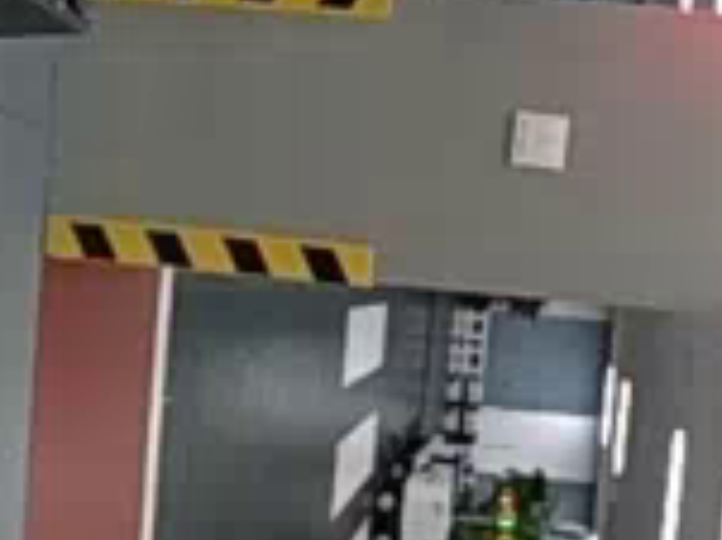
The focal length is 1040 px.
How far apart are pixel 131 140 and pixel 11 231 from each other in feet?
1.145

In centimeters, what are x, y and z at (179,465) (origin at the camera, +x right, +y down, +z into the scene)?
(-65.0, 71.8, 381.1)

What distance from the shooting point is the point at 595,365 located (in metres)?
12.666

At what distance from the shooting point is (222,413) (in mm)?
4338

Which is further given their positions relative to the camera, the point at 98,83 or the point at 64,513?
the point at 64,513

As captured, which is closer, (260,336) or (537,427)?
(260,336)

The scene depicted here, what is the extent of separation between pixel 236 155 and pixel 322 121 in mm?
220

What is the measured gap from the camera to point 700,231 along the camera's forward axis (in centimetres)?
233.5

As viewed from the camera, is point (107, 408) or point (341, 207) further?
point (107, 408)

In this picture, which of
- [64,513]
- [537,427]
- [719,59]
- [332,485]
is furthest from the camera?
[537,427]

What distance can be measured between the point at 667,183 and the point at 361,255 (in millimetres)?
732

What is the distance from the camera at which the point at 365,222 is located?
246.1 cm

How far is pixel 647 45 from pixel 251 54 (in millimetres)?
933

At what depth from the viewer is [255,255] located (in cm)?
251.2

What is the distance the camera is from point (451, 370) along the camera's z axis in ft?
42.554

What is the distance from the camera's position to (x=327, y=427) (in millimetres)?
6778

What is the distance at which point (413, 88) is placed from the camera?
8.068 feet

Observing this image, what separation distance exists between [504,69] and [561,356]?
10.660 metres

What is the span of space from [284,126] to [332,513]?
511.6cm

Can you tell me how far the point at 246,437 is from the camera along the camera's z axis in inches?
188.40

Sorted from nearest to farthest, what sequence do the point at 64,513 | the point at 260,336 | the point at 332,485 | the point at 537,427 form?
the point at 64,513 → the point at 260,336 → the point at 332,485 → the point at 537,427

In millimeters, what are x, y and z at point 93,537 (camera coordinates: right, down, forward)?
(-794, 807, 3151)

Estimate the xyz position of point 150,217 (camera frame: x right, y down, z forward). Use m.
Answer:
(-0.494, -0.122, 2.543)
